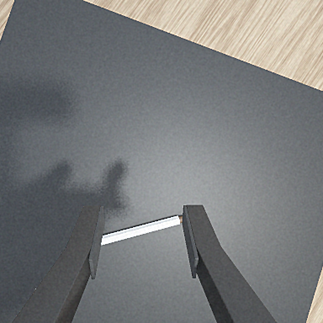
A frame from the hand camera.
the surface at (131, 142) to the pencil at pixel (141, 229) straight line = 3.5 inches
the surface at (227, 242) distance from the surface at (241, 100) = 6.1 inches
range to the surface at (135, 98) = 10.7 inches
